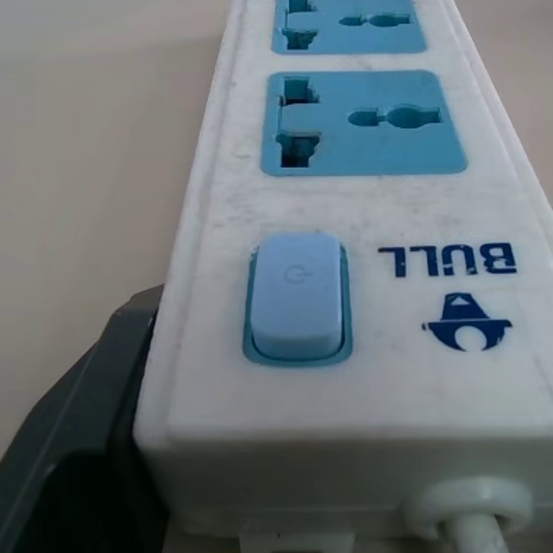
[request] Can I get the width of the blue button? In centimeters, please.
[reply] roughly 1.0 centimetres
